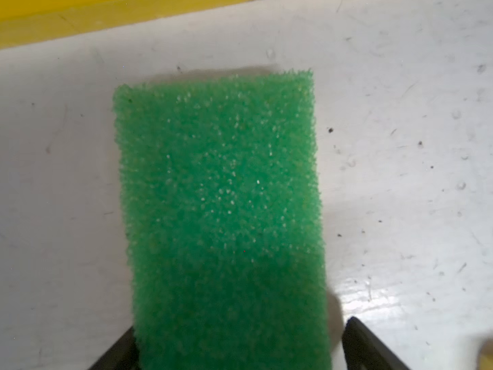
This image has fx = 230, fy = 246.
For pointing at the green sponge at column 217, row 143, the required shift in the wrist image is up.
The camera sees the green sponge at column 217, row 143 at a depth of 0.078 metres.
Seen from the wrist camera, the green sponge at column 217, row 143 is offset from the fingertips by 0.009 metres to the left.
